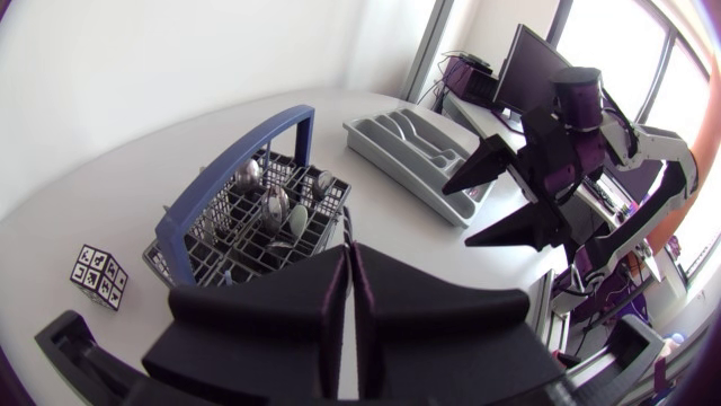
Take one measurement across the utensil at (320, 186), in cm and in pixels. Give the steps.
Physical span ≈ 3.5 cm
Opposite edges: (314, 199), (328, 172)
Span in the image = √((328 − 314)² + (199 − 172)²) = 30 px
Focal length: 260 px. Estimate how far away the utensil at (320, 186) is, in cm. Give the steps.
Depth = focal length × physical span ÷ span in the image = 260 × 3.5 ÷ 30 = 30.3 cm
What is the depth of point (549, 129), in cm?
17.2
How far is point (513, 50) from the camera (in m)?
0.901
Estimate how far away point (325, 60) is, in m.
0.833
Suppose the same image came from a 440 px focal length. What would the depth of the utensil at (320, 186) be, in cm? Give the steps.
Depth = focal length × physical span ÷ span in the image = 440 × 3.5 ÷ 30 = 51.3 cm
